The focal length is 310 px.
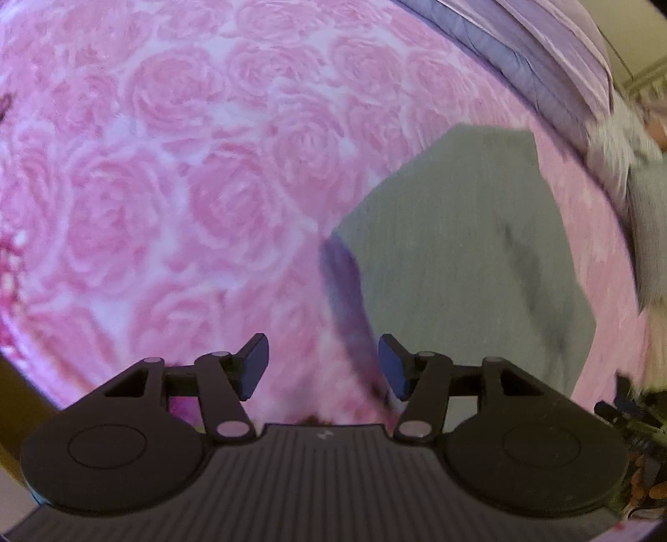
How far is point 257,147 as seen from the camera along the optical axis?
0.866ft

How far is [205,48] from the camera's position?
27.0 cm

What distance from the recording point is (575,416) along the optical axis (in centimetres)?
5.3

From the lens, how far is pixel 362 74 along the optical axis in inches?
13.16

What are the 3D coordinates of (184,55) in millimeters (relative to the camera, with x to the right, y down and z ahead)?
(-155, -237, 260)

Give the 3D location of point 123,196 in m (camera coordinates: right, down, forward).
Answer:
(-0.166, -0.060, 0.213)

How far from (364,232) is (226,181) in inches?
4.90

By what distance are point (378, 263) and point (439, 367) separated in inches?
6.77

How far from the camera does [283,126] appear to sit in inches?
10.97

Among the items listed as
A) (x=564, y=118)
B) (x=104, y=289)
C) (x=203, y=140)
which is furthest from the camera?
(x=564, y=118)

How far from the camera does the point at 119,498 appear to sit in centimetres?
3.5

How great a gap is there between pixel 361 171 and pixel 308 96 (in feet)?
0.339

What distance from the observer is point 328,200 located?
27.8cm

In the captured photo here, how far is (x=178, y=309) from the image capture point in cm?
21.5

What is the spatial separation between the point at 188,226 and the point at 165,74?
0.587ft

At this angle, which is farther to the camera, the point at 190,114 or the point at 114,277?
the point at 190,114

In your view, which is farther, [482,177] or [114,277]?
[482,177]

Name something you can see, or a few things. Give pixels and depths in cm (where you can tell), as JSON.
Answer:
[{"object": "striped lilac pillow", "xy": [555, 54]}, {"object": "plain grey cloth garment", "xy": [459, 250], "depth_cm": 29.4}]
